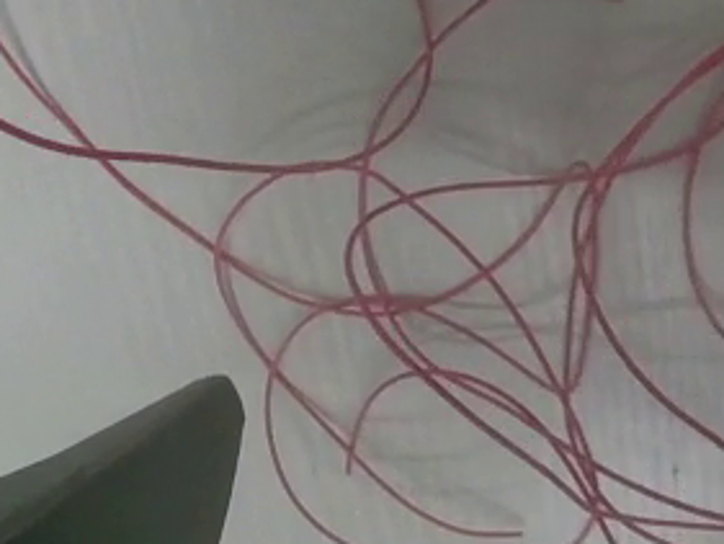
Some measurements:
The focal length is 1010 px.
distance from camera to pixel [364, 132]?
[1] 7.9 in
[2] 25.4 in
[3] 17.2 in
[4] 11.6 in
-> [1] 7.9 in
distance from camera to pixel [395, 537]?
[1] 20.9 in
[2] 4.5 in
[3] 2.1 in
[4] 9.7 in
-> [4] 9.7 in
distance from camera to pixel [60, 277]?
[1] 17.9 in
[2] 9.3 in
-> [2] 9.3 in
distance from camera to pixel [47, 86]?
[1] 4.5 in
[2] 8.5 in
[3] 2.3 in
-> [2] 8.5 in
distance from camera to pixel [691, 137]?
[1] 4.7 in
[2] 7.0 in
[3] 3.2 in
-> [2] 7.0 in
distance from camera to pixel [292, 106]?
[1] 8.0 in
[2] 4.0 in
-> [1] 8.0 in
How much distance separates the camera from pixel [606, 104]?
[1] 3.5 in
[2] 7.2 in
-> [2] 7.2 in
